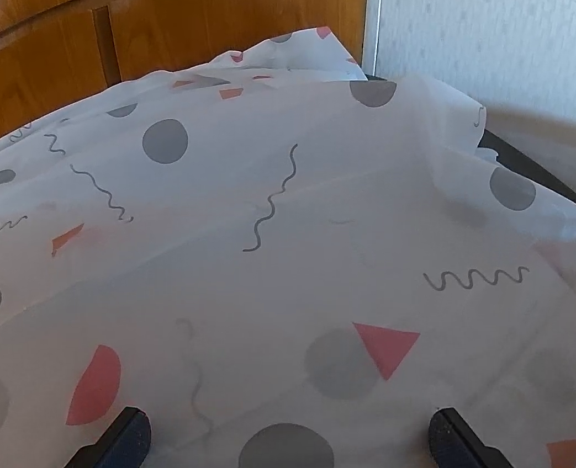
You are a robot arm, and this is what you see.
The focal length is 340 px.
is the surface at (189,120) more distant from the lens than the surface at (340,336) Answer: yes
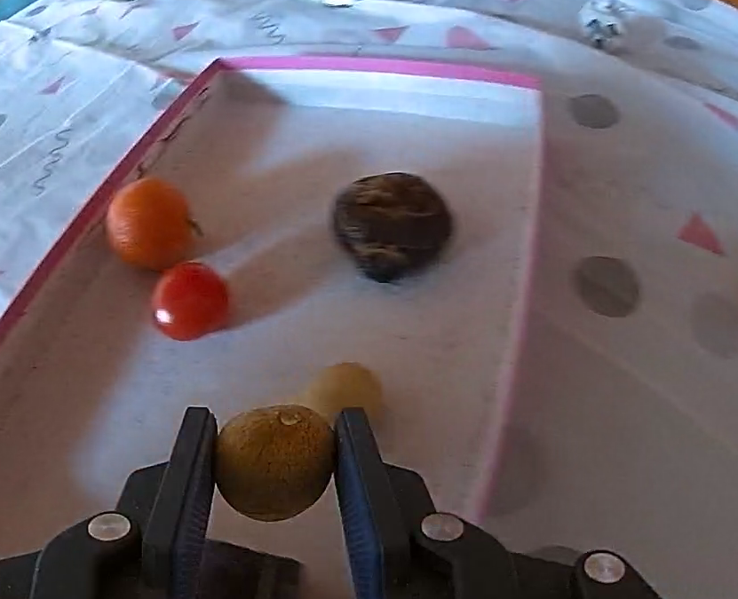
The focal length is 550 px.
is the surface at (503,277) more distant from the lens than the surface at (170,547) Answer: yes
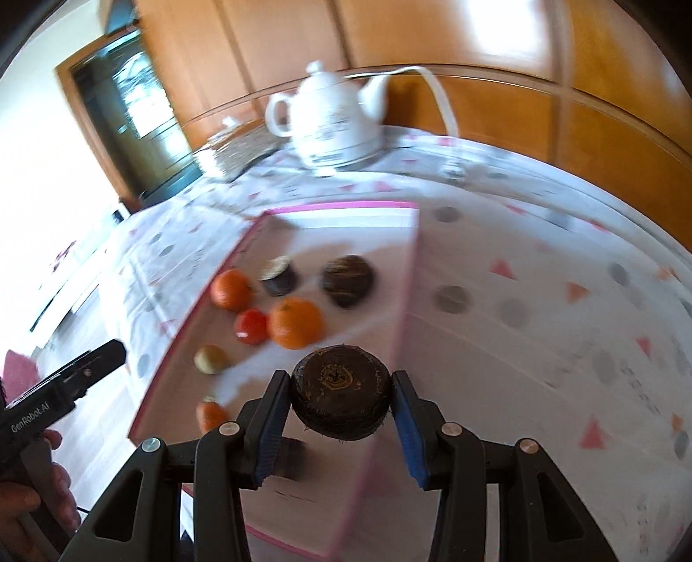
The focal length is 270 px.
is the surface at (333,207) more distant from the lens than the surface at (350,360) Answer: yes
